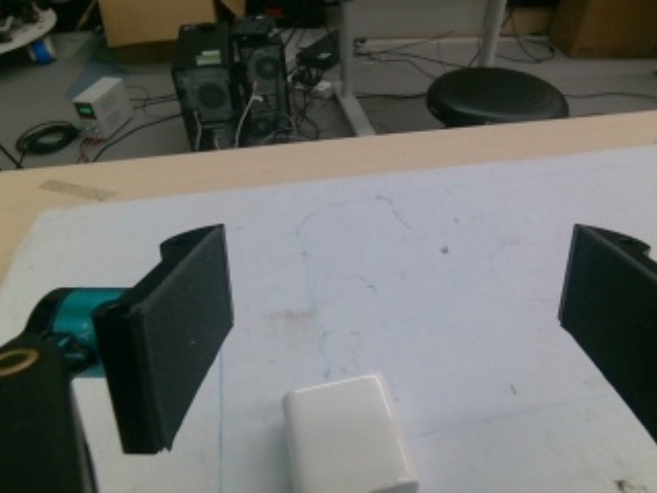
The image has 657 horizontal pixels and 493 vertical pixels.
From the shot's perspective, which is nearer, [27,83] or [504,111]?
[504,111]

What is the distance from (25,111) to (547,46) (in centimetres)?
254.7

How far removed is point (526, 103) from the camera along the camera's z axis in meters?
0.920

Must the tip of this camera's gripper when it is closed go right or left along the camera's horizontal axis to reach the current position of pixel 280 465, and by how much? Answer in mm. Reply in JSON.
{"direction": "left", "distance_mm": 38}

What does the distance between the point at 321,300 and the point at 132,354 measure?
201 mm

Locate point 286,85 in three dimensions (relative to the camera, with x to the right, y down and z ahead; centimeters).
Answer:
(-14.7, -57.2, 159.4)

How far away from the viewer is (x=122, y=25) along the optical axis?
2109mm

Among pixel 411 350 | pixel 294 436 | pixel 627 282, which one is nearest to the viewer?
pixel 627 282

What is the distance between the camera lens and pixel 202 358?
8.8 centimetres

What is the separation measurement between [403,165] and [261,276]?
0.173 meters

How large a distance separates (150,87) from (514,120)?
5.724 feet

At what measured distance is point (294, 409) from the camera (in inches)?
7.48

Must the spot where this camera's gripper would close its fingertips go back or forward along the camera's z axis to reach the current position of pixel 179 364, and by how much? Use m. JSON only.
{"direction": "back", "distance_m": 0.034}

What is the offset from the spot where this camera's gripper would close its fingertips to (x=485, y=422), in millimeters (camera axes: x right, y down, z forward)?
(59, 77, 97)

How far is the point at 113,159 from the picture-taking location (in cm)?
165.8

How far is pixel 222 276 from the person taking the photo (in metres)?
0.098

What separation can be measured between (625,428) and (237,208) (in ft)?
0.887

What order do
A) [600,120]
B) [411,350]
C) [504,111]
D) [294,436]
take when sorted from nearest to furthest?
[294,436], [411,350], [600,120], [504,111]

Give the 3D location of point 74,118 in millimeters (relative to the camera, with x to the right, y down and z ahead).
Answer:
(-1033, -525, 1883)

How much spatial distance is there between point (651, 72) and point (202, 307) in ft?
8.985

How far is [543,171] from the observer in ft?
1.164

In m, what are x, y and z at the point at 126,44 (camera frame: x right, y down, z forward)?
(-0.952, -0.957, 2.161)

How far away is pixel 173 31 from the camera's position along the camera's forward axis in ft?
6.935

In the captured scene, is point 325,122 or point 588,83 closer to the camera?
point 325,122

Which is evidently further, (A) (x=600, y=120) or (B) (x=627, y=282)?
(A) (x=600, y=120)

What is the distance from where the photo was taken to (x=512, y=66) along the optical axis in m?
2.157

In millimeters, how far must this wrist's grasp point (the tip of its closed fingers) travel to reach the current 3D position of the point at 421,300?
158
